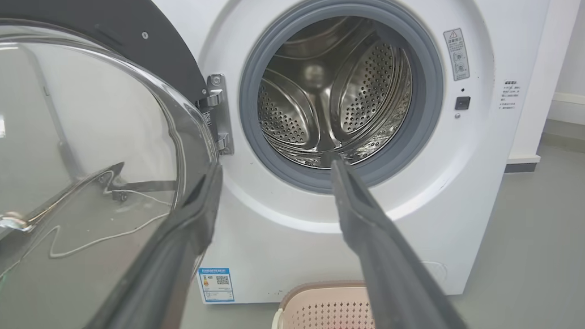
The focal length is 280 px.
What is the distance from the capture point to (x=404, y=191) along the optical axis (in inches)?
21.38

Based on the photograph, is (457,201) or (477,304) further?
(477,304)

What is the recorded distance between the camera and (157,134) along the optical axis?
0.29 m

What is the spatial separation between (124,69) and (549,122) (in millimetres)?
2002

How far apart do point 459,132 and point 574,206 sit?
0.87 m

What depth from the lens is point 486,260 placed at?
0.79 meters

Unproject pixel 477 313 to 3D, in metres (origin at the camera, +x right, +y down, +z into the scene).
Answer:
(0.424, 0.343, 0.651)

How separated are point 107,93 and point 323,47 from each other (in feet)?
2.12

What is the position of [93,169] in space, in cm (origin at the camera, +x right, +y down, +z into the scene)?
(-19.2, 0.5, 25.8)

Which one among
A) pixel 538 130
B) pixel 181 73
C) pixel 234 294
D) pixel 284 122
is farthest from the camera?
pixel 538 130

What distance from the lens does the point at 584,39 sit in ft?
4.26

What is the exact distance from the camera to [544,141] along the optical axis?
142.8 cm

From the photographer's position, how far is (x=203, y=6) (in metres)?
0.38

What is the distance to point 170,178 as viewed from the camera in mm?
320

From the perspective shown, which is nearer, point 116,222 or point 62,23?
point 62,23

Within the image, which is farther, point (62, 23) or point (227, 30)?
point (227, 30)

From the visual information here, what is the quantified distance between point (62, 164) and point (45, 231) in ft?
0.20

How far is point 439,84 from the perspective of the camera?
0.46 m

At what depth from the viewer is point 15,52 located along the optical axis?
18.9cm

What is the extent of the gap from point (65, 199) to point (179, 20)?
0.29m

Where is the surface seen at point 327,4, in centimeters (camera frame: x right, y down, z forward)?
(5.1, -23.9, 40.3)

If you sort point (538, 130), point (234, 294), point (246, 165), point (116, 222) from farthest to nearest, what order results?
point (538, 130) → point (234, 294) → point (246, 165) → point (116, 222)

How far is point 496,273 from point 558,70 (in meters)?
0.82
